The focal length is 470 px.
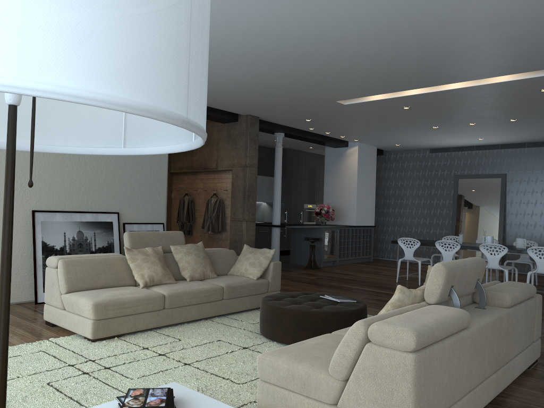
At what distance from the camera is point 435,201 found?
12.1 meters

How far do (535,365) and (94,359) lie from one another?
3.64 metres

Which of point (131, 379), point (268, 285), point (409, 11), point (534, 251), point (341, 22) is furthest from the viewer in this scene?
point (534, 251)

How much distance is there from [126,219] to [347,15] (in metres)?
4.28

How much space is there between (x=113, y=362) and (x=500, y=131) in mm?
8739

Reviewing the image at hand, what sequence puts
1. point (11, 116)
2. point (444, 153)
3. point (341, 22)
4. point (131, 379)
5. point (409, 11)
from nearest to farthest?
point (11, 116) → point (131, 379) → point (409, 11) → point (341, 22) → point (444, 153)

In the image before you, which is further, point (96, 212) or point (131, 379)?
point (96, 212)

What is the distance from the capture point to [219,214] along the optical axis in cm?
919

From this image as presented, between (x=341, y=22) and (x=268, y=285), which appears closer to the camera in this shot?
(x=341, y=22)

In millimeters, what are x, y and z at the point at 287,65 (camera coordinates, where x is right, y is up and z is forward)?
(183, 1678, 5689)

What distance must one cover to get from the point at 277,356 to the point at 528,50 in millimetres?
4235

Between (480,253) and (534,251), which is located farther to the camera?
(480,253)

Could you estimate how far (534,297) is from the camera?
3.92 m

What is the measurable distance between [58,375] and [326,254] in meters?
7.92

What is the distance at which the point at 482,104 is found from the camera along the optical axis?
731 cm

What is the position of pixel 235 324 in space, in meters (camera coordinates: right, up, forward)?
(-0.39, -1.27, 4.97)

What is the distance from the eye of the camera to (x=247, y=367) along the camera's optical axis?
3620 mm

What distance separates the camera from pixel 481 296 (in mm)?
3335

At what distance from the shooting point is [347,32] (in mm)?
4603

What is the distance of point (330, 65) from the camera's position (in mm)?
5650

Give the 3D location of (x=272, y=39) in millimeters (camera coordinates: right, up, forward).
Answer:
(3, 1696, 4845)

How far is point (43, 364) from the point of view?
11.6 feet

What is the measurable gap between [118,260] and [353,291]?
12.7ft
